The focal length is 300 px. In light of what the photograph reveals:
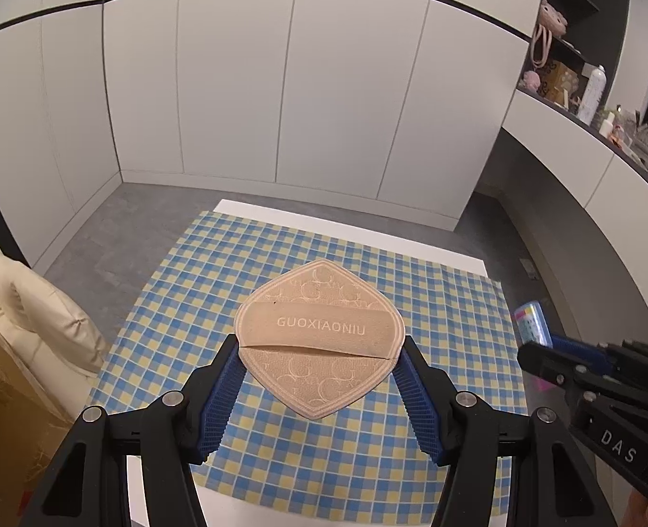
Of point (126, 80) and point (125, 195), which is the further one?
point (125, 195)

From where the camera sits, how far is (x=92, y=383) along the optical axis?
297 mm

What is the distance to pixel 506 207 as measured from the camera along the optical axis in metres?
1.702

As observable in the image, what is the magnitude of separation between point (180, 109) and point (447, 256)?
119.8 centimetres

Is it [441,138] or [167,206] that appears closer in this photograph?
[441,138]

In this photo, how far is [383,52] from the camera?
2.785ft

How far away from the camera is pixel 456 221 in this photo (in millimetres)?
1354

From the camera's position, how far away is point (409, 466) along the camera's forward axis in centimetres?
26.3

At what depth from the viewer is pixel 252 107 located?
3.414 feet

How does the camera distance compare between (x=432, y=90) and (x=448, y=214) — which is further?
(x=448, y=214)

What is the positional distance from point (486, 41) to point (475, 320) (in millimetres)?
1040

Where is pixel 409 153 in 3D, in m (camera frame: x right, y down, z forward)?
(0.358, -0.461, 1.135)

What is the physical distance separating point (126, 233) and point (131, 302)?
0.388m

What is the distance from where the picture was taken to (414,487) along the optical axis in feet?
0.802

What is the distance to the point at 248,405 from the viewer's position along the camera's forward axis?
29.3cm

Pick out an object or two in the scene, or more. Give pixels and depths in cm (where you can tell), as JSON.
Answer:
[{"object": "blue-and-yellow checked cloth", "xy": [205, 278], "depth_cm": 40.6}, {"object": "cream cushioned chair", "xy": [9, 288]}, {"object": "cluttered shelf", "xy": [607, 101]}, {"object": "beige powder puff", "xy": [320, 343], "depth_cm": 10.7}]

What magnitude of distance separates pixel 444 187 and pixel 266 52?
950mm

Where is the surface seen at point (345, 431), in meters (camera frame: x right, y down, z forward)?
(0.024, 0.187, 0.288)
